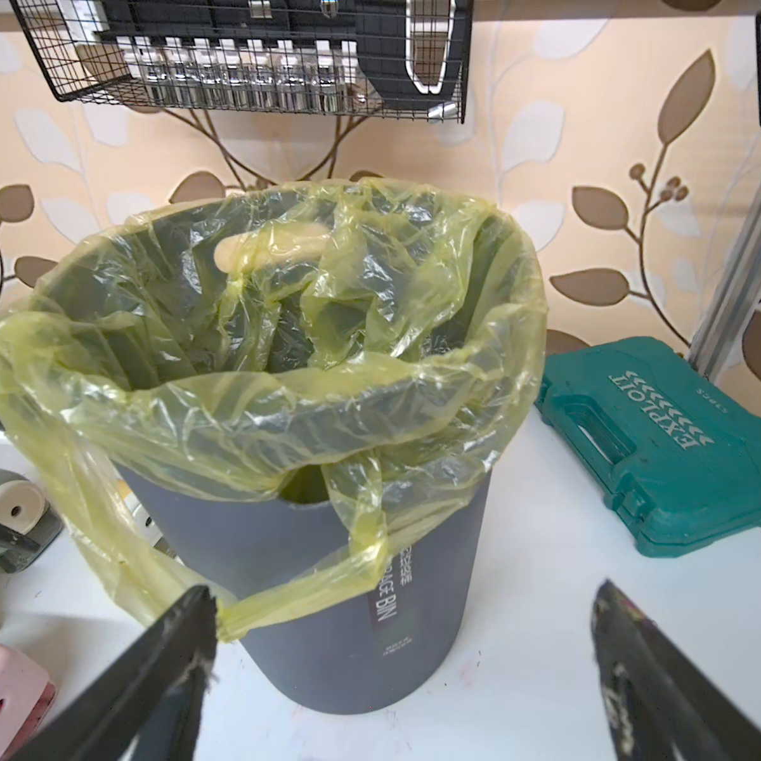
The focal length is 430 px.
Give me the side offset to the grey bin at pixel column 312, row 559, measured from the fingertips. [centimeters]
Answer: From here, 3.6 cm to the left.
From the fingertips, how far forward (along the gripper axis) is the grey bin at pixel column 312, row 559, in centimeters?
Answer: About 5.2 cm, forward only.
